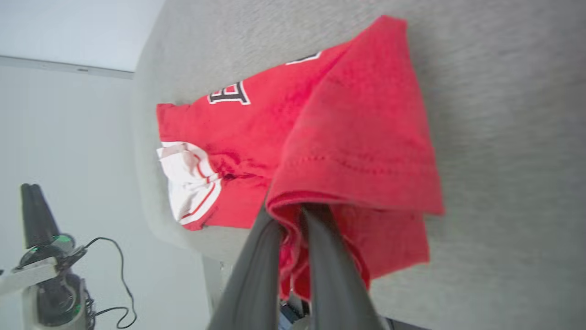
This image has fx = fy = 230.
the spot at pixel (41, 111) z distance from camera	741mm
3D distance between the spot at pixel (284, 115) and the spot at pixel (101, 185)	950mm
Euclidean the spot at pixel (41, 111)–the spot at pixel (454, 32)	1156mm
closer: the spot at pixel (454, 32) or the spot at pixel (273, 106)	The spot at pixel (454, 32)
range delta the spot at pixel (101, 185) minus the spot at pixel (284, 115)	631mm
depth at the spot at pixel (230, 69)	238mm
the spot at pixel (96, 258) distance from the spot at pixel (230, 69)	921mm
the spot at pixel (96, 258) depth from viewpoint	758mm
